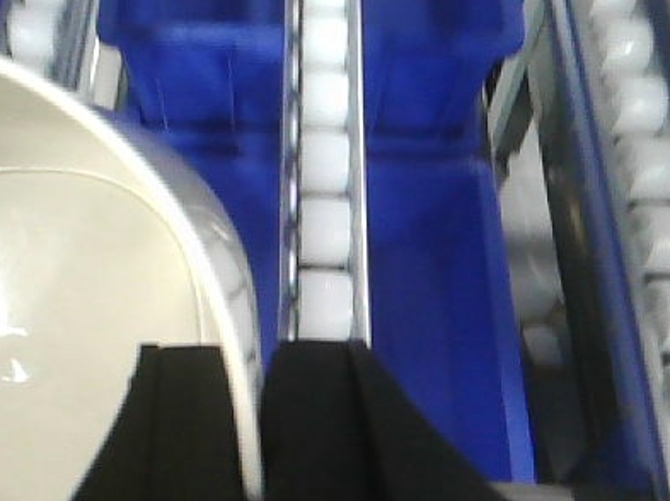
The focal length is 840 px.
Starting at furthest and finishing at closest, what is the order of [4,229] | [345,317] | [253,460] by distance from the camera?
[345,317]
[4,229]
[253,460]

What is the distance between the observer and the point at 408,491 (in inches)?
3.40

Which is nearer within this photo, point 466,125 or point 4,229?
point 4,229

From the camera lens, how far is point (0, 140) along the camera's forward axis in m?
0.164

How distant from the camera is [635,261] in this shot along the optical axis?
38.5cm

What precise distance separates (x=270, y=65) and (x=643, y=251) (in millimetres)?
417

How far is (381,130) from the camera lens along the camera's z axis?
82.2cm

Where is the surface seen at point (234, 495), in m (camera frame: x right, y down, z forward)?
(-0.010, 0.025, 0.089)

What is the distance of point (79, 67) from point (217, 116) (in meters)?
0.360

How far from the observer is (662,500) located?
344mm

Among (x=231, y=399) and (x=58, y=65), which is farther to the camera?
(x=58, y=65)

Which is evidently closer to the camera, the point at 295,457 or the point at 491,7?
the point at 295,457

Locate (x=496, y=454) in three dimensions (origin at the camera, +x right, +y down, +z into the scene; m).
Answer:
(0.129, 0.163, 0.721)

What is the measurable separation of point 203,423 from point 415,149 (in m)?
0.740

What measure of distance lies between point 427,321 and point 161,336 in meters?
0.691

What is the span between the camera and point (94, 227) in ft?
0.603

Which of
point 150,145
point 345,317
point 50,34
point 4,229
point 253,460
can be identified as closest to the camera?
point 253,460

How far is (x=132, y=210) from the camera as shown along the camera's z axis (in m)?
0.184

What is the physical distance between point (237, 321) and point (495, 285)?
65.5 centimetres

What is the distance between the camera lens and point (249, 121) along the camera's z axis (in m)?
0.803

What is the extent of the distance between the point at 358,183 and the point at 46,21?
0.179 metres

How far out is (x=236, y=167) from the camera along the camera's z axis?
79.9cm

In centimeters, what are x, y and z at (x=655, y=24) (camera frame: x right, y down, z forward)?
(16.7, -11.9, 45.5)
